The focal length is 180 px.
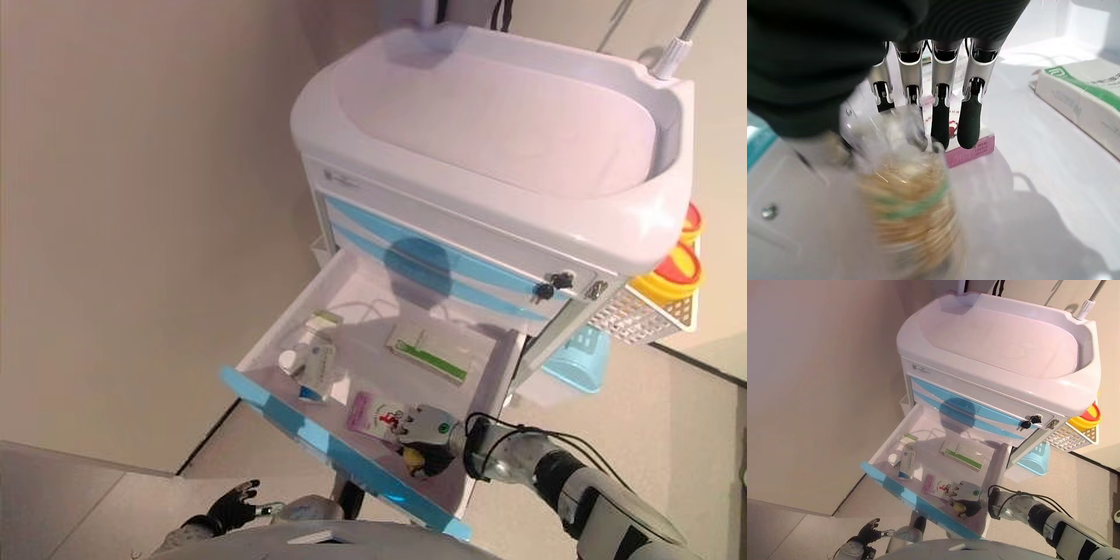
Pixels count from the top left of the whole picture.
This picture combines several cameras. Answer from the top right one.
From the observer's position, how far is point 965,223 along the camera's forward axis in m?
0.162

